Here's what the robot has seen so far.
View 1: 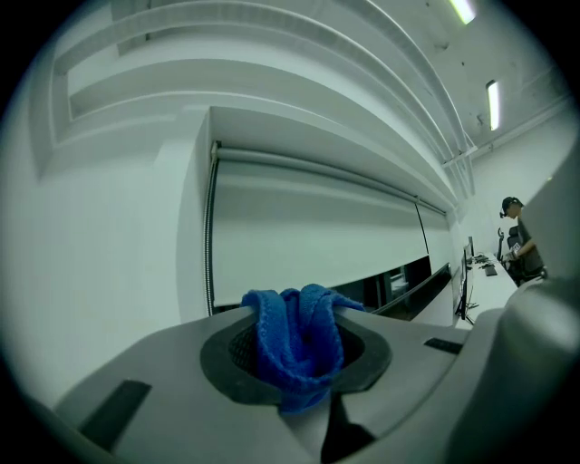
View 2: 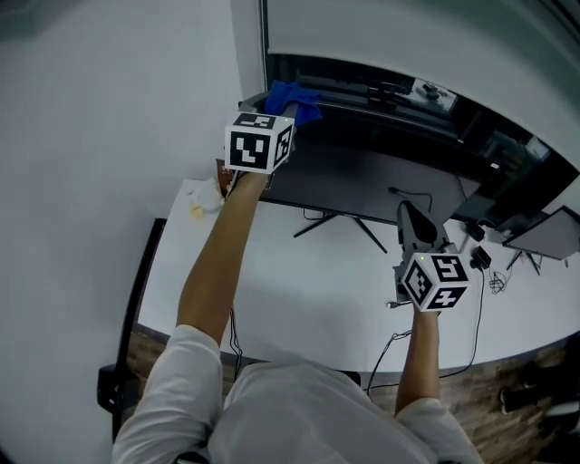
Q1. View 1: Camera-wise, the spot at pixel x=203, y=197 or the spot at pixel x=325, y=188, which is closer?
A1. That would be the spot at pixel x=203, y=197.

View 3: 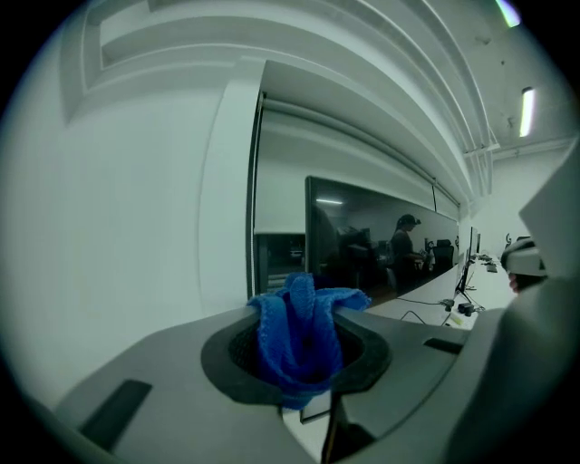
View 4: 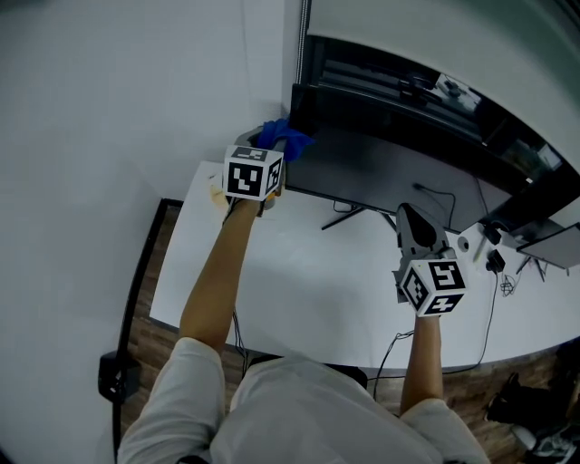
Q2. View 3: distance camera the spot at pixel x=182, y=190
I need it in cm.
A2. I'd say 23.8cm.

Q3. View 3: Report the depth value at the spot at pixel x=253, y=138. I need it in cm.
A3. The camera is 47.7cm from the spot at pixel x=253, y=138.

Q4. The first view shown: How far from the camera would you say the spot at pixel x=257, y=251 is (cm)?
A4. Its depth is about 48.8cm.

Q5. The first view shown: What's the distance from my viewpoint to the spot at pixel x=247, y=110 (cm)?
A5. Estimated at 37.7cm.

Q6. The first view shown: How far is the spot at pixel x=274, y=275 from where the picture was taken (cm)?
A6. Approximately 48.7cm.

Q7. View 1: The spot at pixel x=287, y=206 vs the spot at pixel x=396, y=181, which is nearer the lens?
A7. The spot at pixel x=287, y=206 is in front.

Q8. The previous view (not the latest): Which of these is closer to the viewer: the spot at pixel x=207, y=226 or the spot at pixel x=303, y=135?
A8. The spot at pixel x=207, y=226, I think.

